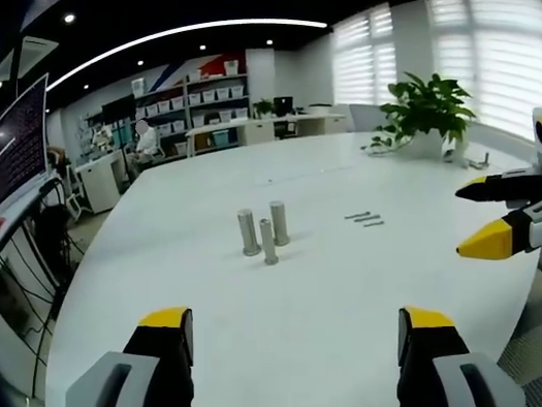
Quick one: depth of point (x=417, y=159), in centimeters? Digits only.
69.7
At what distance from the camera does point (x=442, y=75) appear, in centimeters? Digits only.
163.2
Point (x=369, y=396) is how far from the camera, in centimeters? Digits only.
11.2
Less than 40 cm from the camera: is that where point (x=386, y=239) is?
yes
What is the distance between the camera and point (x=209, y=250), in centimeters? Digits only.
33.1
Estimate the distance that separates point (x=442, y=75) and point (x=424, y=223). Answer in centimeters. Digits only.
264.3
